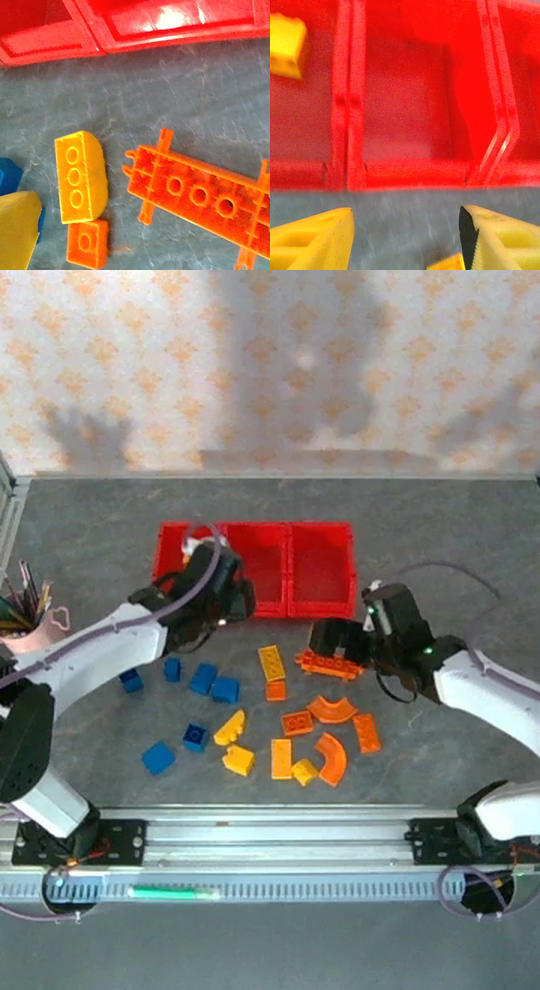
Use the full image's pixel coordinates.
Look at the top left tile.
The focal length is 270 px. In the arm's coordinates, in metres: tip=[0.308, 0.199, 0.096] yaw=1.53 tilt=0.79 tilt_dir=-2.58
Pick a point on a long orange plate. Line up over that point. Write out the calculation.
Long orange plate: pixel (214, 198)
Going straight down, the gripper lands at: (232, 184)
Offset right in the picture ≈ -0.010 m
Offset up in the picture ≈ -0.008 m
Picture right, in the arm's axes = (cos(yaw), sin(yaw)) = (cos(1.53), sin(1.53)) = (0.041, 0.999)
Picture up, in the arm's axes = (-sin(yaw), cos(yaw)) = (-0.999, 0.041)
Move = offset right * picture right + offset up * picture up = -0.010 * (0.041, 0.999) + (-0.008) * (-0.999, 0.041) = (0.008, -0.010) m
New position = tip + move = (0.308, 0.199) + (0.008, -0.010) = (0.316, 0.189) m
Distance to move = sqrt(0.008^2 + (-0.010)^2) = 0.013 m
Lined up to begin with (within 0.02 m)? 0.013 < 0.02, so yes
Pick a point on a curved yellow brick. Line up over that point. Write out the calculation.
Curved yellow brick: pixel (79, 174)
Going straight down, the gripper lands at: (232, 184)
Offset right in the picture ≈ -0.112 m
Offset up in the picture ≈ 0.001 m
Picture right, in the arm's axes = (cos(yaw), sin(yaw)) = (cos(1.53), sin(1.53)) = (0.041, 0.999)
Picture up, in the arm's axes = (-sin(yaw), cos(yaw)) = (-0.999, 0.041)
Move = offset right * picture right + offset up * picture up = -0.112 * (0.041, 0.999) + 0.001 * (-0.999, 0.041) = (-0.006, -0.112) m
New position = tip + move = (0.308, 0.199) + (-0.006, -0.112) = (0.302, 0.087) m
Distance to move = sqrt((-0.006)^2 + (-0.112)^2) = 0.112 m
Lined up to begin with (within 0.02 m)? 0.112 >= 0.02, so no
